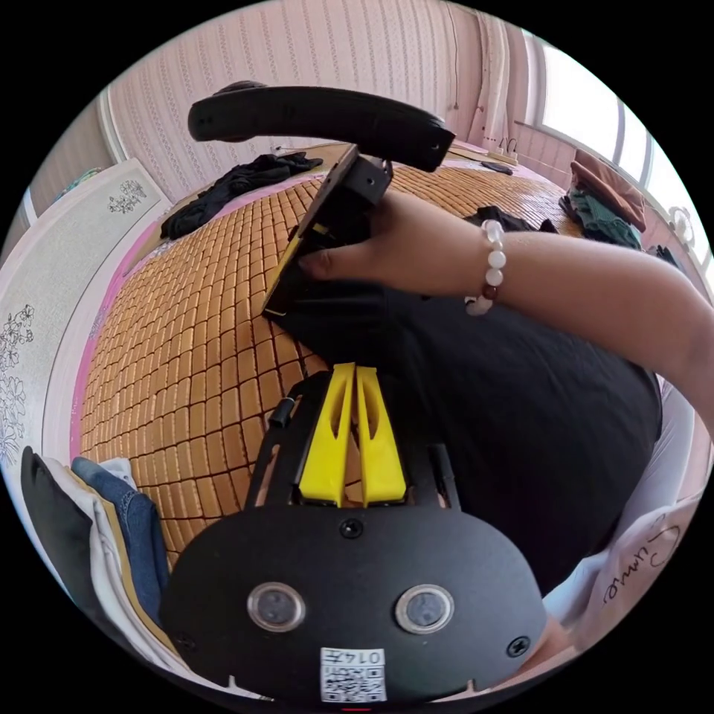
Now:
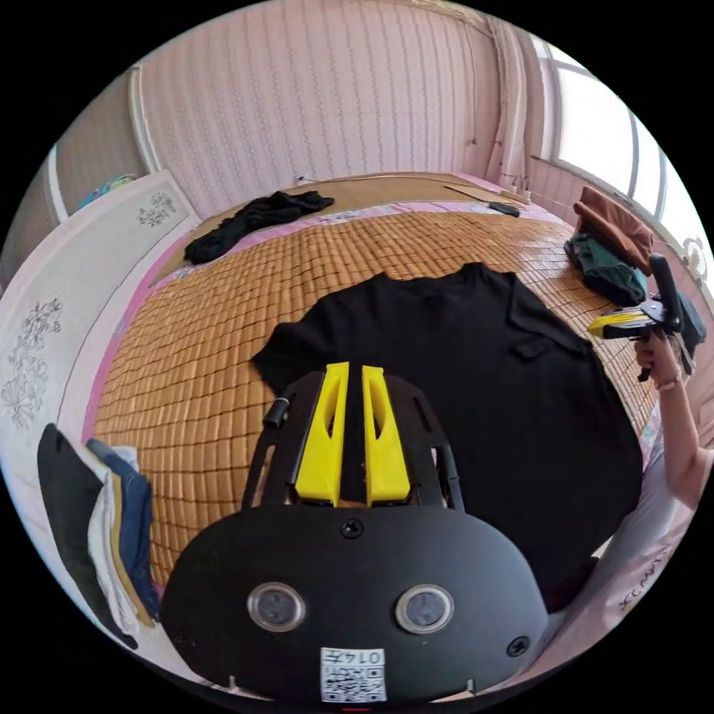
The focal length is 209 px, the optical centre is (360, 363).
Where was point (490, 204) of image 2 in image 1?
[482, 163]
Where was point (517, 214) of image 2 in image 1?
[509, 172]
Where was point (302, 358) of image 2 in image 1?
[340, 295]
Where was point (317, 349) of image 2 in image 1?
[360, 282]
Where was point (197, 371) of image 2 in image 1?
[196, 337]
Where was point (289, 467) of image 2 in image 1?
on the gripper
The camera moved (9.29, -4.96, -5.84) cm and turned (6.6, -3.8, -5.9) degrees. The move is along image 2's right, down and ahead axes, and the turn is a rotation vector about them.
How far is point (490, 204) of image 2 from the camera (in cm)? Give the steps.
In image 1: (482, 163)
Lens distortion: too large to triangulate
Estimated depth ~ 77.9 cm
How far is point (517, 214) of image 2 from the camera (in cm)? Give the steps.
In image 1: (509, 172)
Lens distortion: too large to triangulate
Estimated depth ~ 71.6 cm
